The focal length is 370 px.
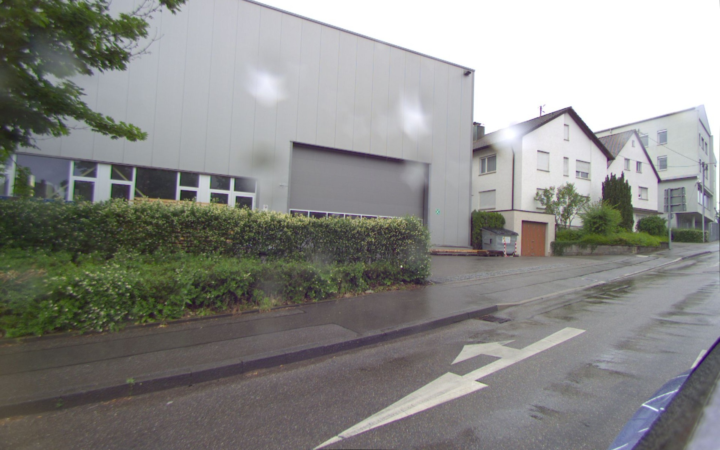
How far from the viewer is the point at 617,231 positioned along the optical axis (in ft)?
76.2

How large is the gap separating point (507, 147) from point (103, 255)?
27281mm

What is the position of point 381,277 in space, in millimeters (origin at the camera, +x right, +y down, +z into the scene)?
(566, 1188, 8136)

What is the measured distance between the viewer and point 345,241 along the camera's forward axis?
8.29 meters

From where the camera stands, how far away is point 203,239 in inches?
288

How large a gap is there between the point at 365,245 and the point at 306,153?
10994 mm

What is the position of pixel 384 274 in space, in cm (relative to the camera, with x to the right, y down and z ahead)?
(66, 117, 843)

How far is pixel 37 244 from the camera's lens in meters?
6.50

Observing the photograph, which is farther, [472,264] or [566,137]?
[566,137]

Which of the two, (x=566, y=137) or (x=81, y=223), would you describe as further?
(x=566, y=137)

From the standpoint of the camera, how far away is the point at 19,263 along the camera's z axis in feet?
17.7

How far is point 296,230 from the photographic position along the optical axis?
309 inches

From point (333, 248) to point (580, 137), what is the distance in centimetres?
2919

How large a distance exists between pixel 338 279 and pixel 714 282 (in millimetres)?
11071

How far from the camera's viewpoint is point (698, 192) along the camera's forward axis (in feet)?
144

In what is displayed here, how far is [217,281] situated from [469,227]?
18479 mm

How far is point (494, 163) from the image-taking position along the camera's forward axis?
97.1 ft

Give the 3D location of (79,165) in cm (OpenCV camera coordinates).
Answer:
(-1051, -204, 1420)

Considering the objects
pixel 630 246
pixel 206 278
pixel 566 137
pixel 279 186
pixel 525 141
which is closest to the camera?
pixel 206 278

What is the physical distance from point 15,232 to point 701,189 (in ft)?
195

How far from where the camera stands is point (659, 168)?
41.9 metres

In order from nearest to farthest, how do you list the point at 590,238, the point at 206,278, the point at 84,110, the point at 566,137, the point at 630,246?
the point at 206,278 < the point at 84,110 < the point at 630,246 < the point at 590,238 < the point at 566,137

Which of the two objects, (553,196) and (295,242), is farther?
(553,196)
